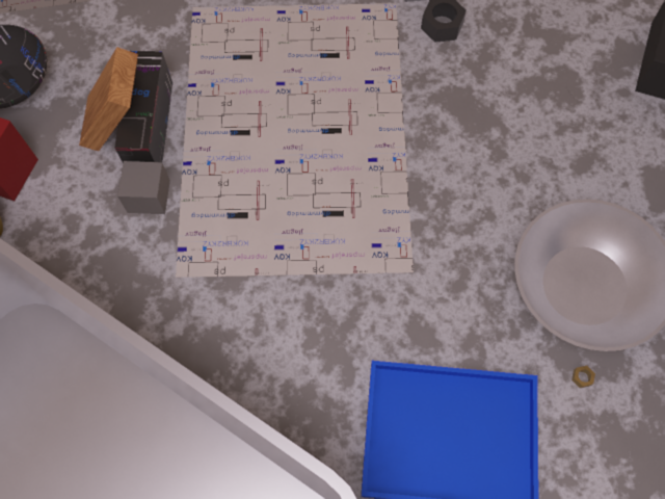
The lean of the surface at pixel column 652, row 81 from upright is 0 degrees.
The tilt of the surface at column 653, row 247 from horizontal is 59 degrees.
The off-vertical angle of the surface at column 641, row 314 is 45 degrees.
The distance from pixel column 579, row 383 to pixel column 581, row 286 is 87 millimeters.
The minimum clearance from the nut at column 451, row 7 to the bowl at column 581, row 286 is 214 millimeters.
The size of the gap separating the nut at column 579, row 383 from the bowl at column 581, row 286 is 19 millimeters.
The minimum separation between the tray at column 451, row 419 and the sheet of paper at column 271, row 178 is 82 millimeters.
